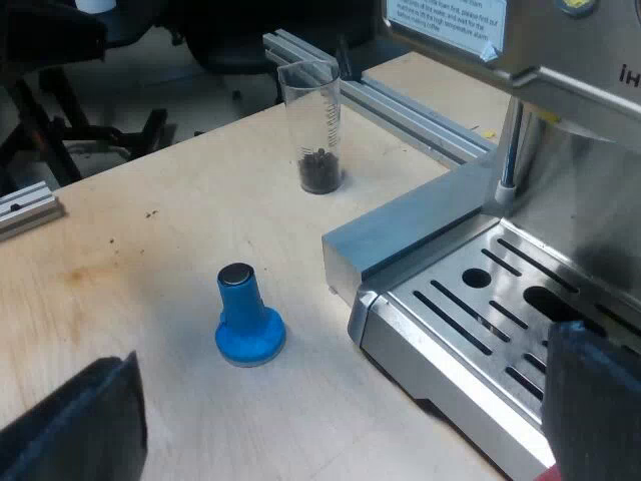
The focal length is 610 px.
Input: Which is the more faraway one, the spot at (x=600, y=30) or the spot at (x=376, y=236)?
Output: spot at (x=376, y=236)
Input: Tell me the distance from the viewpoint to the spot at (x=394, y=227). (in inches) Digits only.
Output: 18.2
Input: How long would a straight line from the spot at (x=125, y=38) to the spot at (x=600, y=30) be? (in inches) Digits only.
Output: 39.9
Input: What is the depth value of the spot at (x=76, y=92)? (in inches) Digits only.
Output: 92.9
Input: Report the depth value at the spot at (x=125, y=38). (in inches) Digits only.
Output: 41.9
